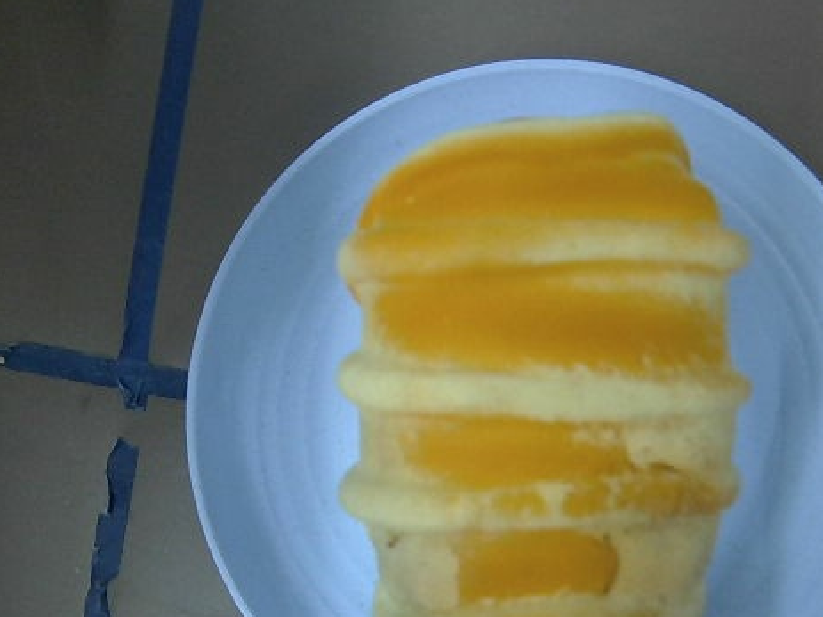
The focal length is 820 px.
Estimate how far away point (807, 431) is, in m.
0.236
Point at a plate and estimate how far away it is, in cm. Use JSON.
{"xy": [816, 338], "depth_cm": 23.2}
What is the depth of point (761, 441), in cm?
24.3
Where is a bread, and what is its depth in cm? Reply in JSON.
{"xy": [543, 383], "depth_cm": 12.9}
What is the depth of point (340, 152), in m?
0.236
